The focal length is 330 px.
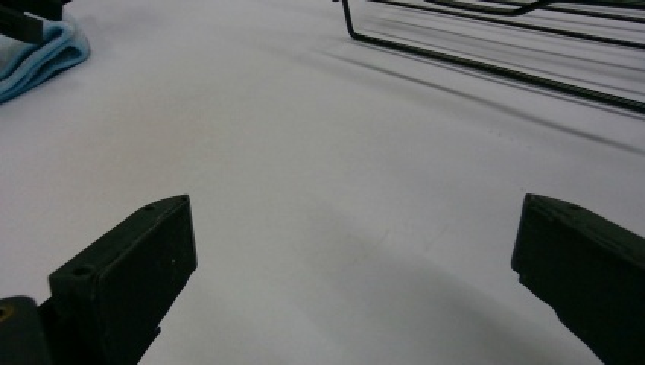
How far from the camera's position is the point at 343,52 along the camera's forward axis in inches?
9.83

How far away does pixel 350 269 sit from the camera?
144 mm

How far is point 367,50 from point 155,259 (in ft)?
0.71

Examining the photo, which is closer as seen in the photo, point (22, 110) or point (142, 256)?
point (142, 256)

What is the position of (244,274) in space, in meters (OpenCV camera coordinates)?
(-0.036, 0.043, 0.154)

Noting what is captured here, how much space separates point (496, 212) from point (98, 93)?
0.33m

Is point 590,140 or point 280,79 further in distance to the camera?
point 280,79

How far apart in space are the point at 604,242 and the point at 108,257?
9.5 centimetres

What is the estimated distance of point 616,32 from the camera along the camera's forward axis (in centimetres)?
19.6

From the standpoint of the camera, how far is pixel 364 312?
0.433 ft

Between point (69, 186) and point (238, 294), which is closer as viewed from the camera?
point (238, 294)

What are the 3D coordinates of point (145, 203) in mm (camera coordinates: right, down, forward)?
(-105, 13, 196)

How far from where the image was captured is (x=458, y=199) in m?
0.15

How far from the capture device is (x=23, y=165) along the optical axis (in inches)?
9.97

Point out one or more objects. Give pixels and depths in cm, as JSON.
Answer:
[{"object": "cloth", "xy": [37, 50], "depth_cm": 32.2}]

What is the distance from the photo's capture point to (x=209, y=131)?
22.6 cm

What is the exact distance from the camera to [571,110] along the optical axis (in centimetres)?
17.0

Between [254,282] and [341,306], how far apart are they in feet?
0.14
